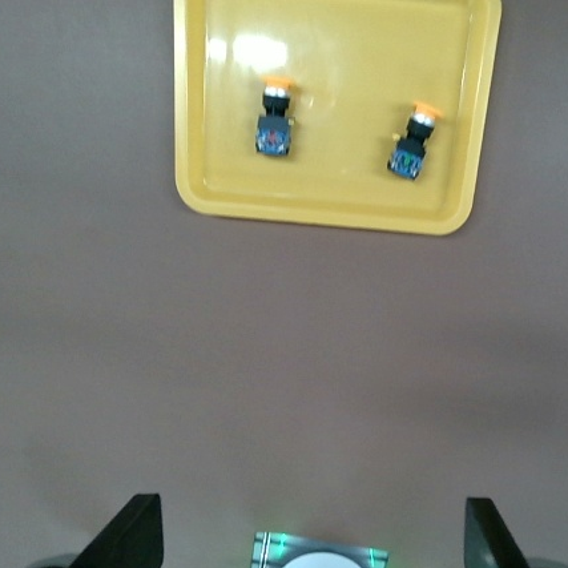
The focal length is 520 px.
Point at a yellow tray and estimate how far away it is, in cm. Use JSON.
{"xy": [338, 79], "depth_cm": 56.7}
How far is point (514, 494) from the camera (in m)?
0.721
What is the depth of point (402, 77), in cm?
56.6
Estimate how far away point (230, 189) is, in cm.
60.3
